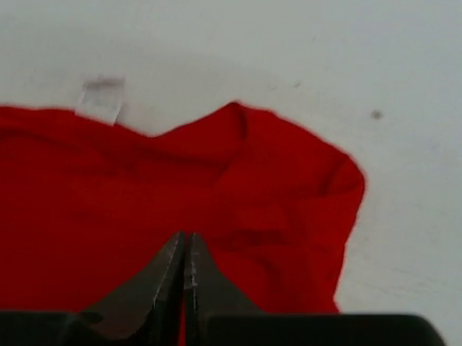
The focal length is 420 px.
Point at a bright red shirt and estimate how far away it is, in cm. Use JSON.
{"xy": [65, 202], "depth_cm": 22.3}
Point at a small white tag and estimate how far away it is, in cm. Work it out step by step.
Pixel: (101, 99)
Edge pixels: (81, 91), (122, 103)
Size in pixels = √((122 - 81)² + (103 - 91)²) = 43 px
Actual size ≈ 2.6 cm
Depth = focal length × actual size / size in pixels = 420 × 2.6 / 43 = 25.4 cm
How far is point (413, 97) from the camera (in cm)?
27.1
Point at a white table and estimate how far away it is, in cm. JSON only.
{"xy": [341, 32], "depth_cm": 27.3}
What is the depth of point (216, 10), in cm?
26.6
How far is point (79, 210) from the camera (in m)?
0.223
